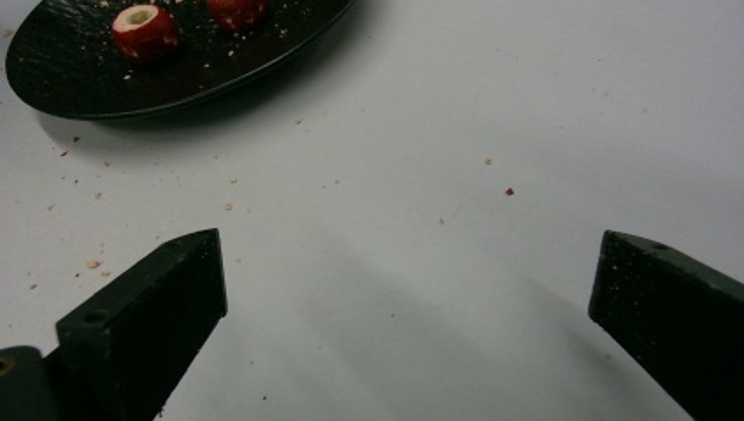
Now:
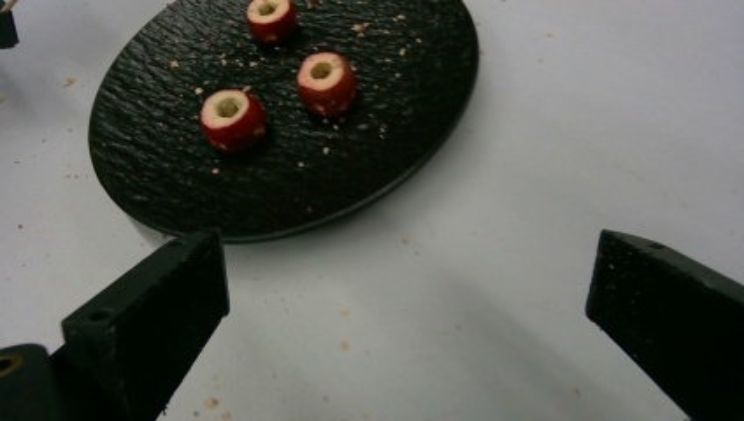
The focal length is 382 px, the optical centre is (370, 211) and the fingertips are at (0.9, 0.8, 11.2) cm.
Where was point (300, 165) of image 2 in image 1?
[206, 67]
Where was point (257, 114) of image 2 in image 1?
[166, 23]
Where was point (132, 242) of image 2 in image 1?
[44, 148]
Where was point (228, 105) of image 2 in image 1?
[141, 18]
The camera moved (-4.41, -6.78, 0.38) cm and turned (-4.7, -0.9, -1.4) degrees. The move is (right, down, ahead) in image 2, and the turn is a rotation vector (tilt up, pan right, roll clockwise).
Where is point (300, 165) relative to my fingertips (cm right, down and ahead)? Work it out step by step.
In image 1: (206, 67)
Lens distortion: small
Without the rotation = (206, 67) rotated by (4.7, 0.9, 1.4) degrees = (211, 27)
Parallax in y = 27 - 165 = -138 px
Pixels from centre = 27 - 211 = -184 px
Depth = (focal length × move down - pixels from centre × move ahead) / parallax = (382 × (-6.78) - (-184) × 0.38) / (-138) = (-2589.96 - (-69.92)) / (-138) = -2520.04 / (-138) = 18.3 cm
Right of the camera = (x - centre x) × depth / focal length = (300 - 370) × 18.3 / 382 = -3.4 cm
Down from the camera = (y - centre y) × depth / focal length = (165 - 211) × 18.3 / 382 = -2.2 cm
Offset = (right, down, depth) - fingertips = (-3.4, -2.2, 18.3) - (0.9, 0.8, 11.2) = (-4.3, -3.0, 7.1) cm
Between the fingers? no
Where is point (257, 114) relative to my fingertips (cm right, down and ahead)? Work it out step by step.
In image 1: (166, 23)
Lens distortion: small
Without the rotation = (166, 23) rotated by (4.7, 0.9, 1.4) degrees = (170, -21)
Parallax in y = -21 - 114 = -135 px
Pixels from centre = -21 - 211 = -232 px
Depth = (focal length × move down - pixels from centre × move ahead) / parallax = (382 × (-6.78) - (-232) × 0.38) / (-135) = (-2589.96 - (-88.16)) / (-135) = -2501.8 / (-135) = 18.5 cm
Right of the camera = (x - centre x) × depth / focal length = (257 - 370) × 18.5 / 382 = -5.5 cm
Down from the camera = (y - centre y) × depth / focal length = (114 - 211) × 18.5 / 382 = -4.7 cm
Offset = (right, down, depth) - fingertips = (-5.5, -4.7, 18.5) - (0.9, 0.8, 11.2) = (-6.4, -5.5, 7.3) cm
Between the fingers? no
